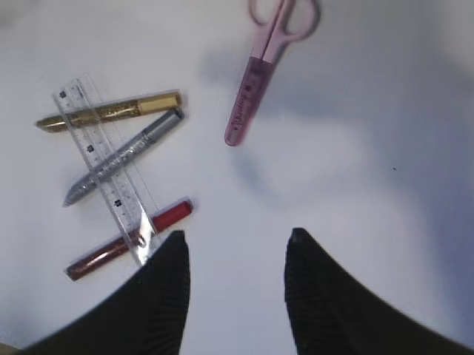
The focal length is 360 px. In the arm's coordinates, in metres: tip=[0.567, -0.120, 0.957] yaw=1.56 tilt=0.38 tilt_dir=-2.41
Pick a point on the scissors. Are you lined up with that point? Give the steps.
Scissors: at (266, 66)
Where the gripper would land: (286, 164)
Gap right in the image: about -0.015 m
Gap up in the image: about 0.073 m
Image right, in the arm's axes = (cos(yaw), sin(yaw)) = (cos(1.56), sin(1.56)) = (0.011, 1.000)
Image up, in the arm's axes = (-sin(yaw), cos(yaw)) = (-1.000, 0.011)
Move = gap right * image right + gap up * image up = -0.015 * (0.011, 1.000) + 0.073 * (-1.000, 0.011) = (-0.073, -0.014) m
Goal = tip + move = (0.567, -0.120) + (-0.073, -0.014) = (0.494, -0.134) m
Length of the move = sqrt((-0.073)^2 + (-0.014)^2) = 0.074 m
Lined up (within 0.02 m)? 0.074 >= 0.02, so no
